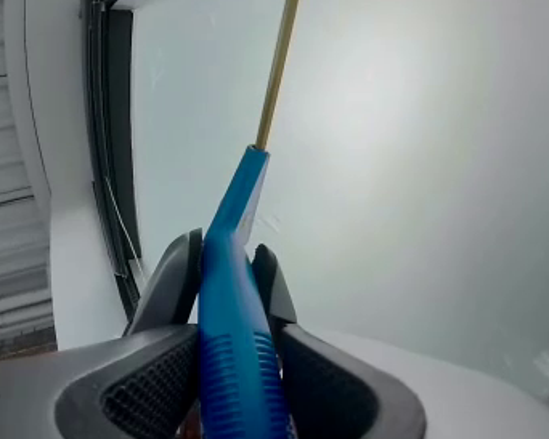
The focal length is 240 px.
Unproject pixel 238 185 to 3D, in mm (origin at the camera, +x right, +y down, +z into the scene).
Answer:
(-18, -17, 119)

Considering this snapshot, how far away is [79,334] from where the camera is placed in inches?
23.07

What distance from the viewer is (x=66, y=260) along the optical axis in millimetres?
773

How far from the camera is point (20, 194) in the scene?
3.554 ft

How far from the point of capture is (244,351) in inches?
3.13

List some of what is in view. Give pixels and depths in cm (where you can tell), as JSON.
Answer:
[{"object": "squeegee", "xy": [236, 370], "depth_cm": 7.5}, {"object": "glass", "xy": [455, 132]}]

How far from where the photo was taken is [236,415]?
0.213 ft

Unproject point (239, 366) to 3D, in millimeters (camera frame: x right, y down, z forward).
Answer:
(-11, 51, 76)

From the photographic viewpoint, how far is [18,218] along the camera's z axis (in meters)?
1.137

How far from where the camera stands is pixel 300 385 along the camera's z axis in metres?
0.078

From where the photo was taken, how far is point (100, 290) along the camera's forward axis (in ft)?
2.391
